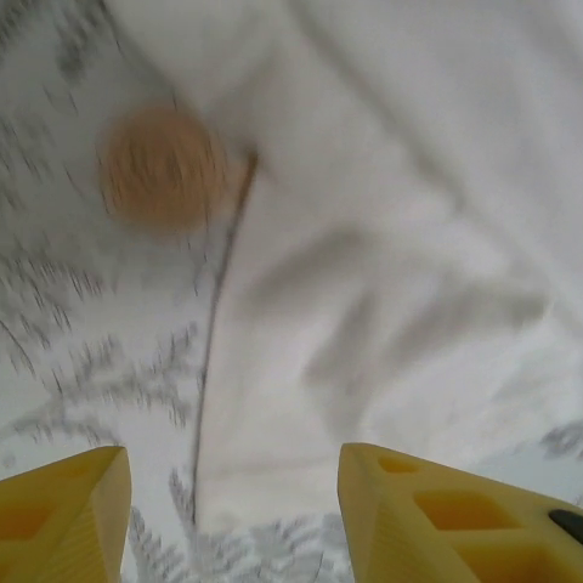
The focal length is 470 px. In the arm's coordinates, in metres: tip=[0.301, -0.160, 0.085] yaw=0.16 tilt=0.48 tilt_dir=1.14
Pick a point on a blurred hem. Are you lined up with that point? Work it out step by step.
Blurred hem: at (344, 316)
Spot straight below the gripper: (178, 384)
Gap right in the image ~ 0.061 m
Gap up in the image ~ 0.020 m
Image right, in the arm's axes = (cos(yaw), sin(yaw)) = (cos(0.16), sin(0.16)) = (0.987, 0.159)
Image up, in the arm's axes = (-sin(yaw), cos(yaw)) = (-0.159, 0.987)
Move = gap right * image right + gap up * image up = 0.061 * (0.987, 0.159) + 0.020 * (-0.159, 0.987) = (0.057, 0.029) m
Target = tip + move = (0.301, -0.160) + (0.057, 0.029) = (0.358, -0.131) m
Length of the move = sqrt(0.057**2 + 0.029**2) = 0.064 m
Lined up (within 0.02 m)? 0.064 >= 0.02, so no
